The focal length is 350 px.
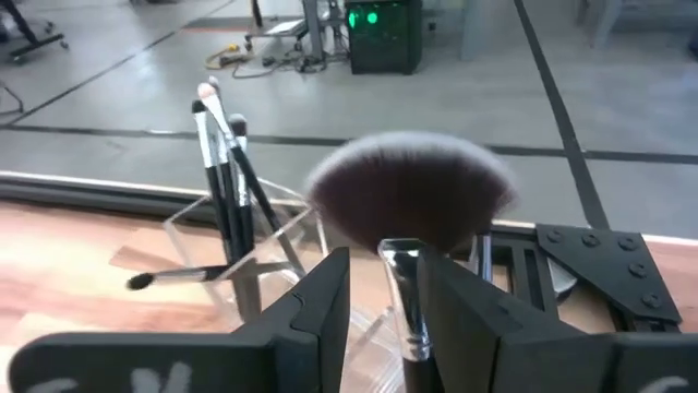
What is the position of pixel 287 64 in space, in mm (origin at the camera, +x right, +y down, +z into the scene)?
(-506, -1079, 2859)

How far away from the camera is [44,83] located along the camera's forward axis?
3.064 meters

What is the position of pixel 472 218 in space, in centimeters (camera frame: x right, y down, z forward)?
(3.9, 0.7, 11.3)

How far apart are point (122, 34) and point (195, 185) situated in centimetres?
340.0

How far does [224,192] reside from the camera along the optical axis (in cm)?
20.0

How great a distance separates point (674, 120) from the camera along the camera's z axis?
1770 millimetres

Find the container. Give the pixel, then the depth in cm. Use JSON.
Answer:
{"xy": [286, 250], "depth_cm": 18.1}

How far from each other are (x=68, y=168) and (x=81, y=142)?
0.296 meters

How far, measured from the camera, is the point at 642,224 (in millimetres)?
1306

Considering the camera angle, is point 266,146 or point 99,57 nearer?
point 266,146

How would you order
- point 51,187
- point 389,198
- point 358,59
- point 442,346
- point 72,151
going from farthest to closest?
point 358,59 → point 72,151 → point 51,187 → point 389,198 → point 442,346

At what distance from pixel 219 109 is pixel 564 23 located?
11.875 ft

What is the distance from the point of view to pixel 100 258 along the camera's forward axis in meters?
0.283

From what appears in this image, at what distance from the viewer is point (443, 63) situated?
257.5cm

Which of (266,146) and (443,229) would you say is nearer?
(443,229)

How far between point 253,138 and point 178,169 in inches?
17.46

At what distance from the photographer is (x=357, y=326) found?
0.202 metres

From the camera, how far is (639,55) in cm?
235.0
